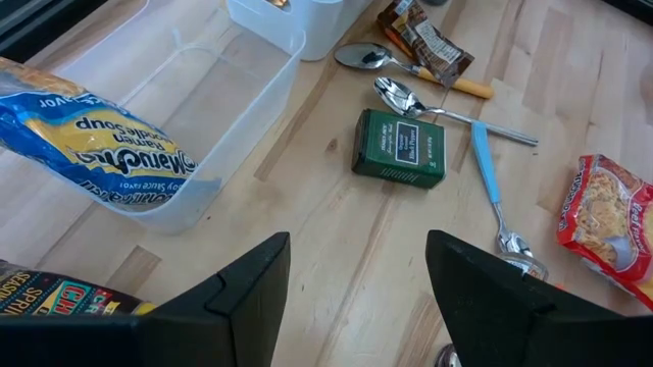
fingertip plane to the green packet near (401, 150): 197 mm.
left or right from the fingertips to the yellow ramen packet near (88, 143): Left.
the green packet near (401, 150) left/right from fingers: Right: 55 mm.
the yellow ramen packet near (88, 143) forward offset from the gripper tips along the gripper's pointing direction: 83 mm.
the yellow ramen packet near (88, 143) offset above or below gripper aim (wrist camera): Up: 16 mm.
